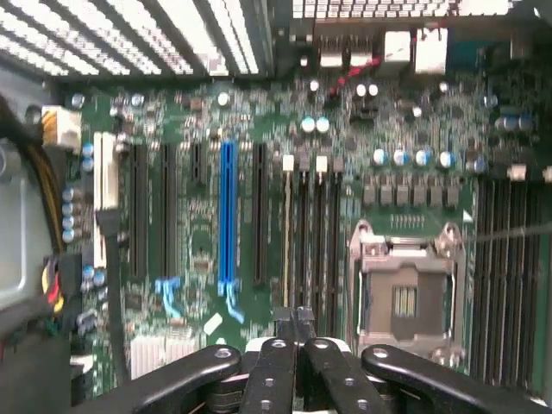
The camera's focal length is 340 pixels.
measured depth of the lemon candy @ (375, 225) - Not in this picture.
